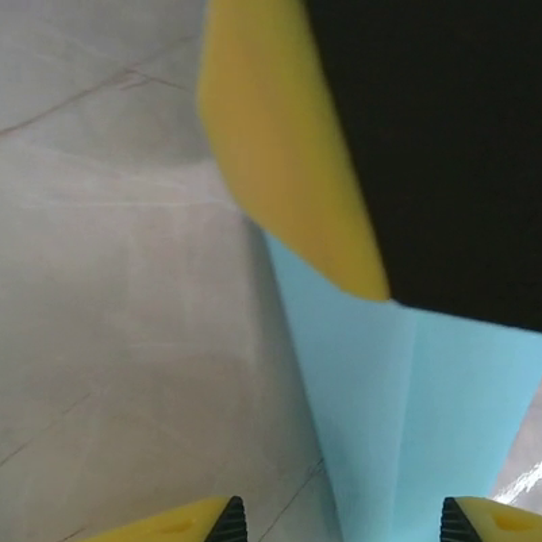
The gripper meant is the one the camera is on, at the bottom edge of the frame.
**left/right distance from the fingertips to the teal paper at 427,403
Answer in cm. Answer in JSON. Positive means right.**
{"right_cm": 2.0}

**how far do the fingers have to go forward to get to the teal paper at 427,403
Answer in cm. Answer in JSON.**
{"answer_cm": 3.3}

